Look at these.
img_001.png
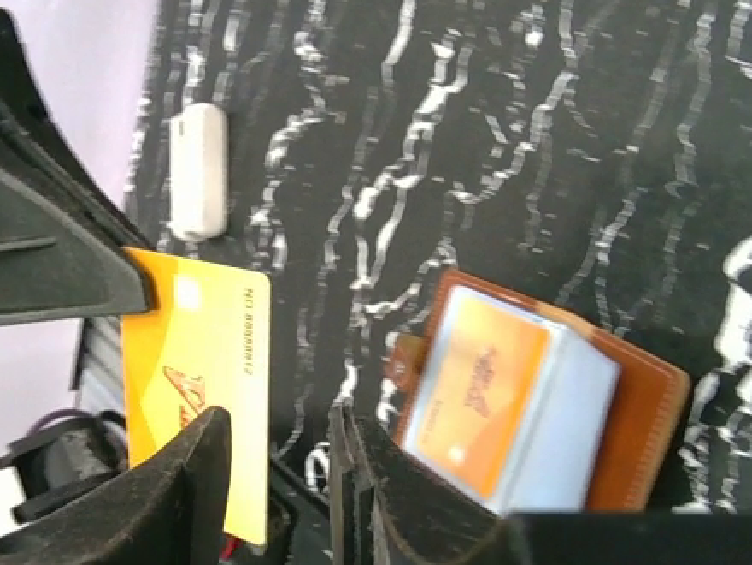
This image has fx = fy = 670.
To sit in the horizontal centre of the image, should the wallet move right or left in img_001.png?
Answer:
left
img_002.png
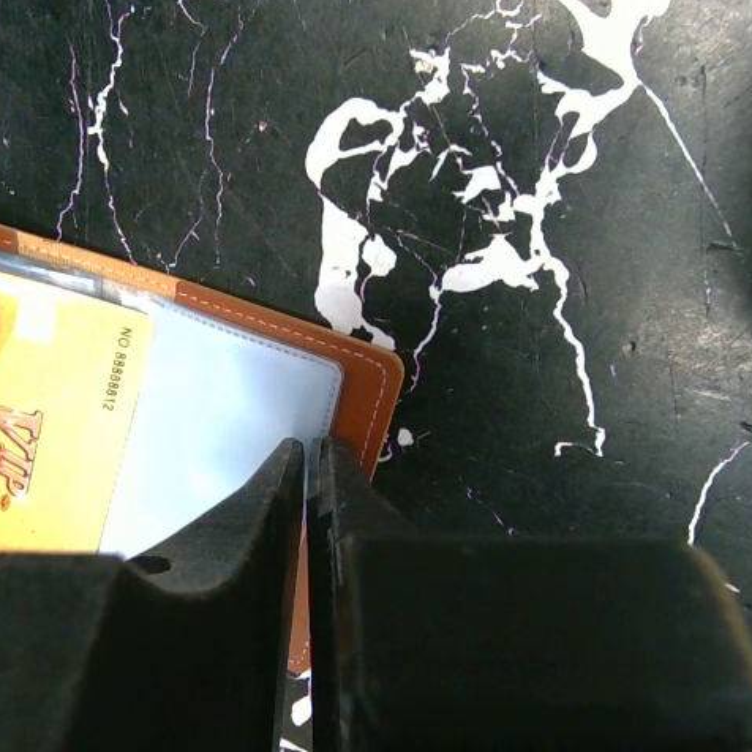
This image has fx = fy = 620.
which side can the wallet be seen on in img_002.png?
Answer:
left
